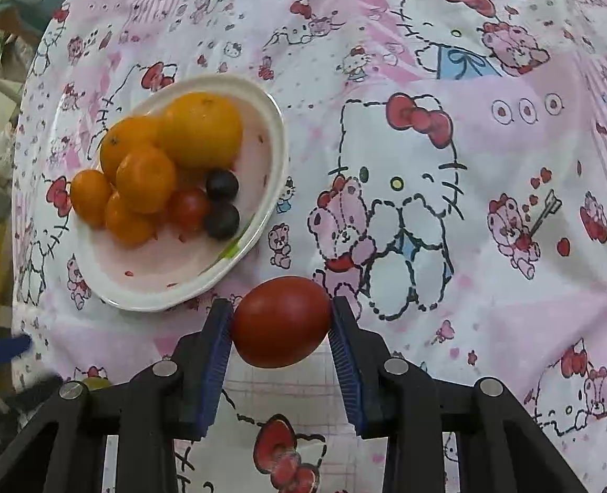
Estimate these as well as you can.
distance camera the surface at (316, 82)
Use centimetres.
around 22 cm
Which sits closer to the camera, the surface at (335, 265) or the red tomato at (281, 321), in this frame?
the red tomato at (281, 321)
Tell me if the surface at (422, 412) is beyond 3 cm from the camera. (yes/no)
yes
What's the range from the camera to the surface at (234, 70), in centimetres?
around 25 cm
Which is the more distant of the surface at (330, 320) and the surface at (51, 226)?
the surface at (51, 226)
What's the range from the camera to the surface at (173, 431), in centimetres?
around 6 cm
